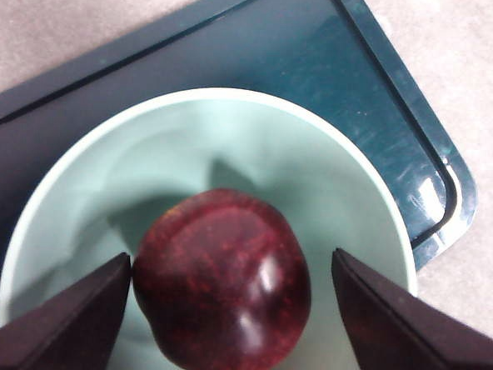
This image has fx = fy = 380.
**Avoiding the bowl near <182, 144>: gripper up or down in frame?**
down

**For reaching the red apple, does the bowl near <182, 144> go up or down in the picture?**
down

**is the bowl near <182, 144> right of my fingertips? Reply YES or NO.**
NO

